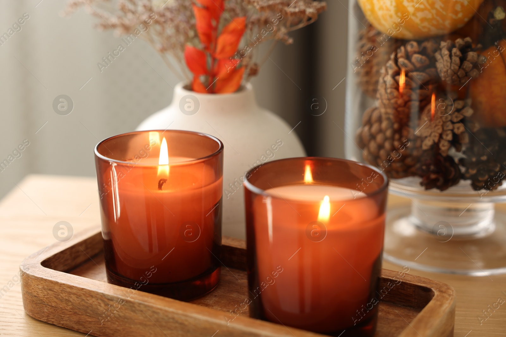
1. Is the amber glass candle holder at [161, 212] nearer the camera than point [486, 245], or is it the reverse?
the amber glass candle holder at [161, 212]
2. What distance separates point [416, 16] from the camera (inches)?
21.9 in
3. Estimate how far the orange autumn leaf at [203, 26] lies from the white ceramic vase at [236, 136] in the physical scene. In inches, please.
3.5 in
